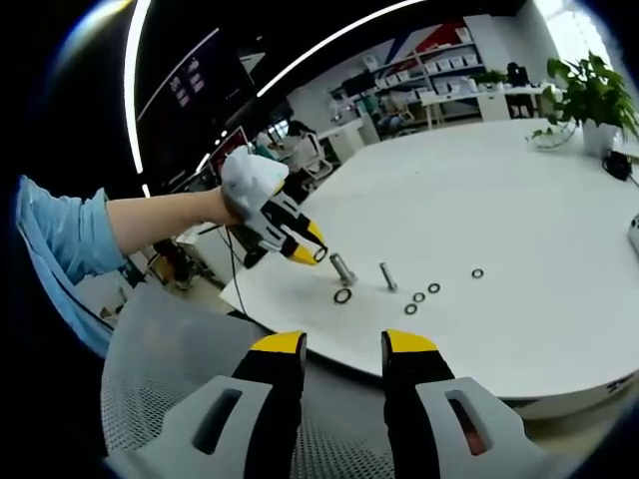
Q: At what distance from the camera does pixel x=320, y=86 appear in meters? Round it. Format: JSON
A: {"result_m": 3.56}
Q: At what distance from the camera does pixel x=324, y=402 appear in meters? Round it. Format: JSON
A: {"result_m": 0.23}
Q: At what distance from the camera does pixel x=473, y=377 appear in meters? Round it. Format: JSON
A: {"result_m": 0.16}
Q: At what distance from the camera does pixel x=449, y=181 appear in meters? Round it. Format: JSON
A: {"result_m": 0.52}
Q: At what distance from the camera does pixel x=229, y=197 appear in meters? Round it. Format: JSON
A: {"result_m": 0.26}
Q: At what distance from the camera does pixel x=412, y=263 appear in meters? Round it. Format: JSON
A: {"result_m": 0.36}
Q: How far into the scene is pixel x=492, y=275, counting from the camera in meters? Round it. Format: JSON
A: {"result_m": 0.25}
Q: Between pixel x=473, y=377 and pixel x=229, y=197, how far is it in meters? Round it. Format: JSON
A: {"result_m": 0.39}
